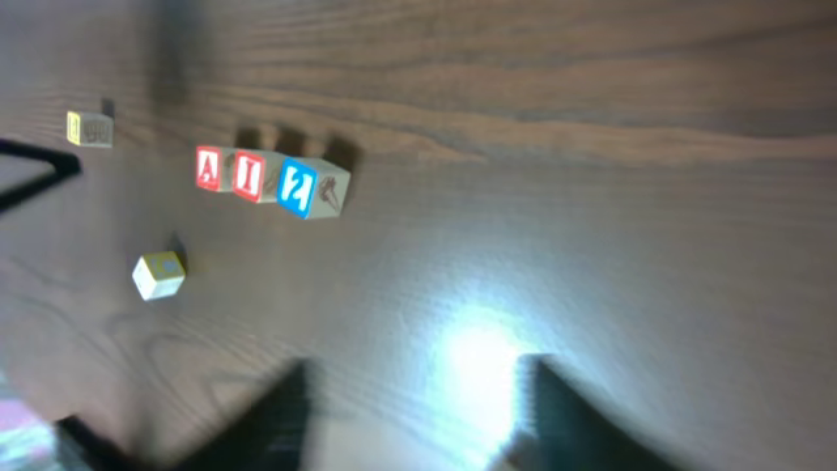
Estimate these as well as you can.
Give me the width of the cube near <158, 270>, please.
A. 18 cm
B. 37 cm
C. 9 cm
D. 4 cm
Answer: D
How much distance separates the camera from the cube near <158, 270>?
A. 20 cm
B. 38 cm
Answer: B
